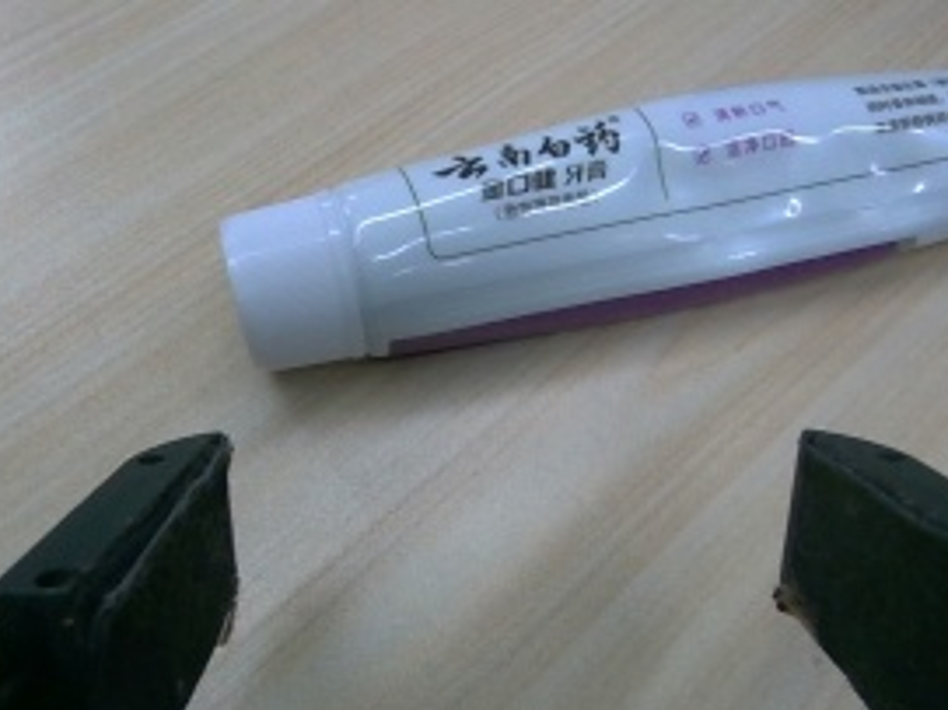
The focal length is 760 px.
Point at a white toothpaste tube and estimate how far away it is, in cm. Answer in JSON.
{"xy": [578, 225], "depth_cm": 12.7}
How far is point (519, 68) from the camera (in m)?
0.177
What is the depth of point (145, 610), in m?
0.070
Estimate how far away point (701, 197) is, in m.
0.133
